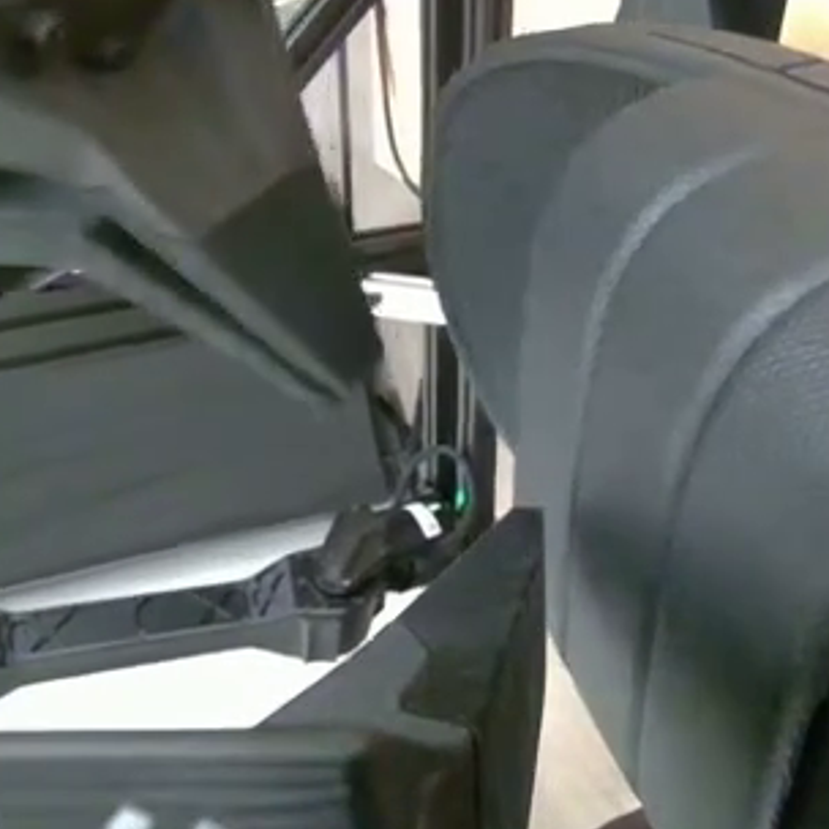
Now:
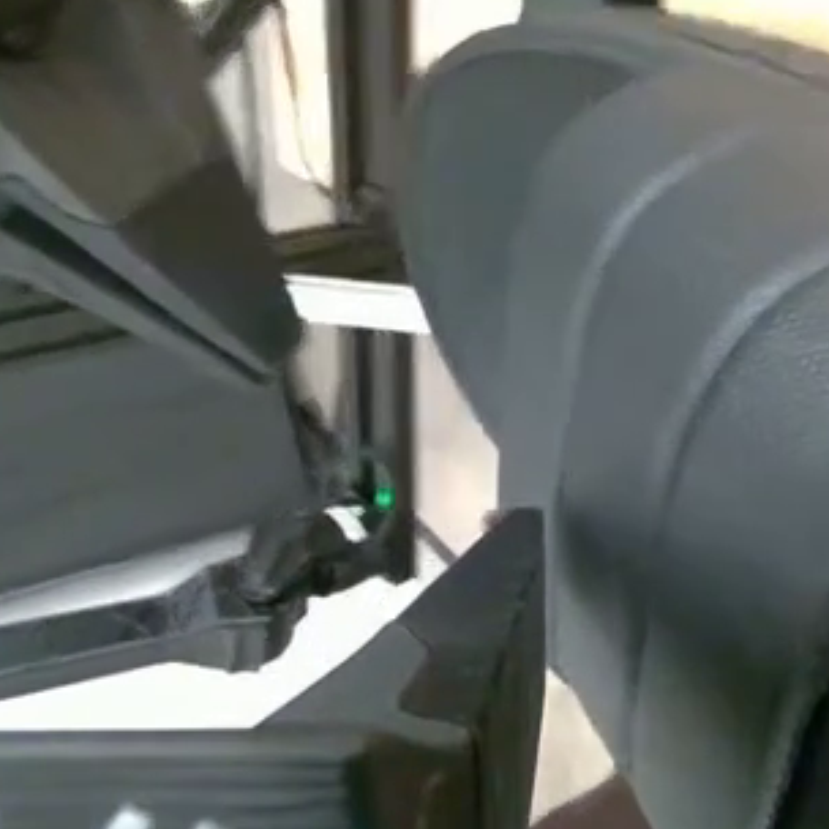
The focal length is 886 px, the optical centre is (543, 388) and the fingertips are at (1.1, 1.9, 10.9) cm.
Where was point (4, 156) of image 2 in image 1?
[92, 170]
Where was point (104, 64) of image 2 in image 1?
[193, 75]
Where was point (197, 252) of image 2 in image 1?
[275, 266]
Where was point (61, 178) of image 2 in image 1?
[145, 192]
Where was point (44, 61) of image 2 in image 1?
[137, 71]
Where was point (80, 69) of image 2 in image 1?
[170, 80]
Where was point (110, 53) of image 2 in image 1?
[199, 64]
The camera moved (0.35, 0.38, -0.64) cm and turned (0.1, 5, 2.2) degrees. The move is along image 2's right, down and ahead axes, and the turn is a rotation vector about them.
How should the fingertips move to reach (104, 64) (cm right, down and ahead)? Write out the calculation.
In image 1: (193, 75)
Lens distortion: too large to triangulate
Estimated depth ≈ 11.6 cm
Right of the camera = (x - centre x) × depth / focal length = (104 - 543) × 11.6 / 886 = -5.7 cm
Down from the camera = (y - centre y) × depth / focal length = (64 - 388) × 11.6 / 886 = -4.2 cm
From the fingertips = (right, down, depth) - fingertips = (-5.7, -4.2, 11.6) - (1.1, 1.9, 10.9) = (-6.8, -6.1, 0.7) cm
Between the fingers? no
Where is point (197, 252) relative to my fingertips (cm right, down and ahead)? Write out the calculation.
In image 1: (275, 266)
Lens distortion: too large to triangulate
Estimated depth ≈ 12.7 cm
Right of the camera = (x - centre x) × depth / focal length = (197 - 543) × 12.7 / 886 = -5.0 cm
Down from the camera = (y - centre y) × depth / focal length = (252 - 388) × 12.7 / 886 = -1.9 cm
From the fingertips = (right, down, depth) - fingertips = (-5.0, -1.9, 12.7) - (1.1, 1.9, 10.9) = (-6.1, -3.8, 1.8) cm
Between the fingers? no
